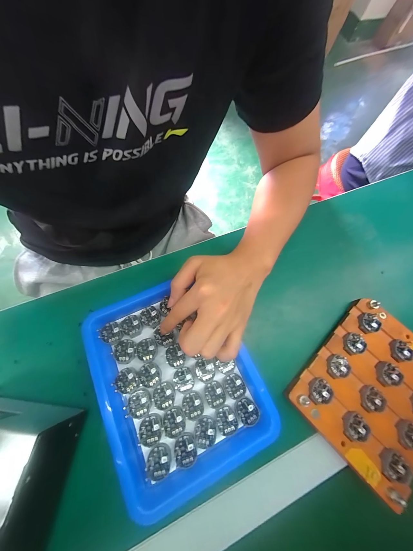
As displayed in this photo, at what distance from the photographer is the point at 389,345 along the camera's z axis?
0.26 meters

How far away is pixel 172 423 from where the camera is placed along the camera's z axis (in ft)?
0.72

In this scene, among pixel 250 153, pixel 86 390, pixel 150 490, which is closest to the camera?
pixel 150 490

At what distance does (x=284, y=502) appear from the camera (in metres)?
0.22

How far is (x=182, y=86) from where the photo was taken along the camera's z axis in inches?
7.50

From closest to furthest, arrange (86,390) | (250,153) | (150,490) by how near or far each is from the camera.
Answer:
1. (150,490)
2. (86,390)
3. (250,153)

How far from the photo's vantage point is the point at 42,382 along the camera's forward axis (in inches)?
9.49

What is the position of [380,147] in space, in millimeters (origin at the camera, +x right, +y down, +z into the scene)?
(555, -408, 619)

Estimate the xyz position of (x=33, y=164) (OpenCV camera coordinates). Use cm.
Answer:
(-17.4, -11.2, 19.6)

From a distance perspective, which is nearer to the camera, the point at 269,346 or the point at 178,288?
the point at 178,288

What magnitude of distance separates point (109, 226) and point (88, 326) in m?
0.15

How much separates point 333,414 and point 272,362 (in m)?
0.09

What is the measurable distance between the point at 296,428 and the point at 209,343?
165mm

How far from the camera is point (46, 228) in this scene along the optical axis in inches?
12.32

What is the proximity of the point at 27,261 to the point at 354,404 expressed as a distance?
0.58m

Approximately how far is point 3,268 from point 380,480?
156.4cm

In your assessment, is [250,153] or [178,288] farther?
[250,153]

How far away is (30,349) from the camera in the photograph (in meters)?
0.25

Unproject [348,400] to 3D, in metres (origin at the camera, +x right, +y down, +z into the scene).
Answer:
(0.172, 0.152, 0.236)

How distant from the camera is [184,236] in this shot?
0.42 m

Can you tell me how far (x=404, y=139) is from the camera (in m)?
0.58

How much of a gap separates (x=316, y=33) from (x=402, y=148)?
0.63 metres

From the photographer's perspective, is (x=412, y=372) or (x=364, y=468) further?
(x=412, y=372)
